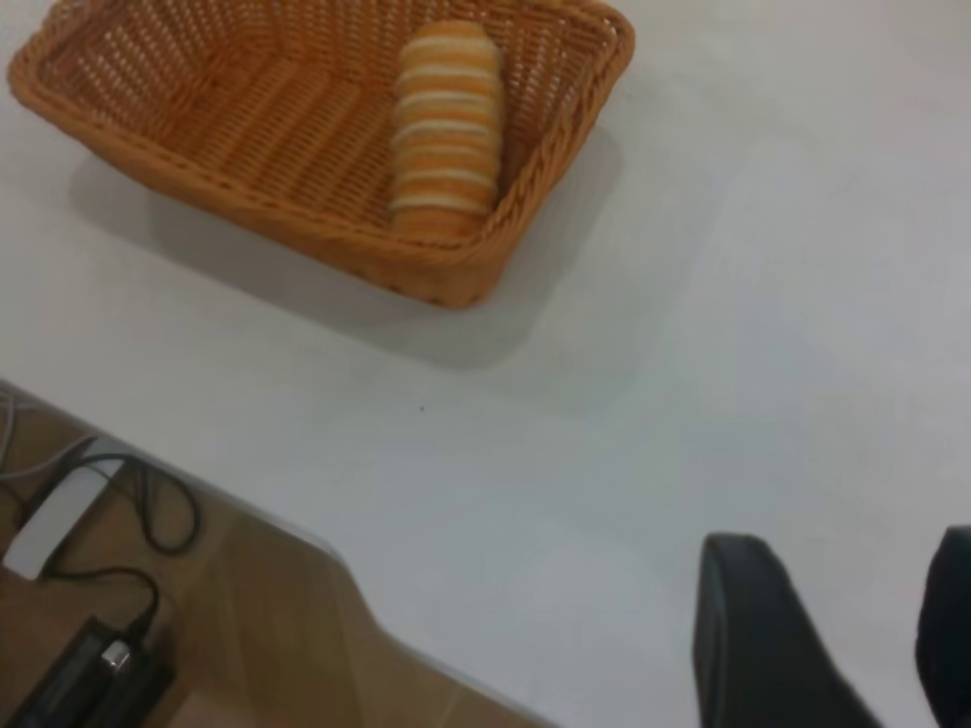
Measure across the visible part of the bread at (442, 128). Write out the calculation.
Physical span ≈ 5.9 cm
Endpoints: (394, 126), (501, 132)
Span in pixels = sqrt((501 - 394)^2 + (132 - 126)^2) = 107 px
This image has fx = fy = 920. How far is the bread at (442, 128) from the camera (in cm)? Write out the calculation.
Distance from the camera = focal length * physical span / span in pixels = 920 * 5.9 / 107 = 50.7 cm
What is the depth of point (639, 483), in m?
0.459
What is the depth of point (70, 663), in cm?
118.0
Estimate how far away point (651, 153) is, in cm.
57.0
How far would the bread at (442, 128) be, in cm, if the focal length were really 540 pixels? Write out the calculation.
Distance from the camera = focal length * physical span / span in pixels = 540 * 5.9 / 107 = 29.8 cm
